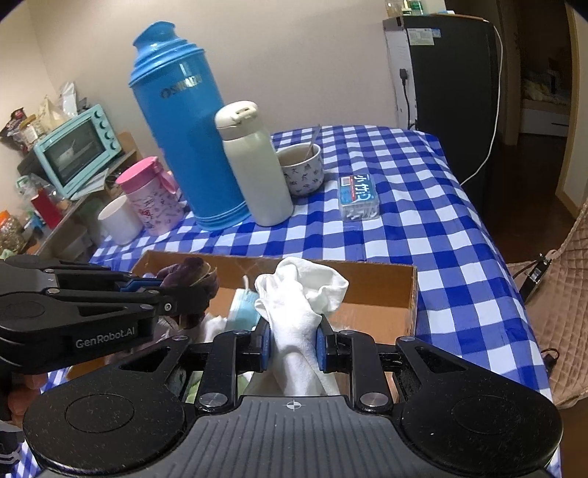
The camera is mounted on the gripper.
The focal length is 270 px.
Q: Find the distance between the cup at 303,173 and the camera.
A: 41.6 cm
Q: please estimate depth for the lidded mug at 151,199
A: 45.5 cm
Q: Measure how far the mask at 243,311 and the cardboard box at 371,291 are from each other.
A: 13.1 cm
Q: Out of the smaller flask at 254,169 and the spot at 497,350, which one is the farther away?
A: the smaller flask at 254,169
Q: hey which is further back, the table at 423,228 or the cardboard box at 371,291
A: the table
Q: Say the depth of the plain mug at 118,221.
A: 48.4 cm
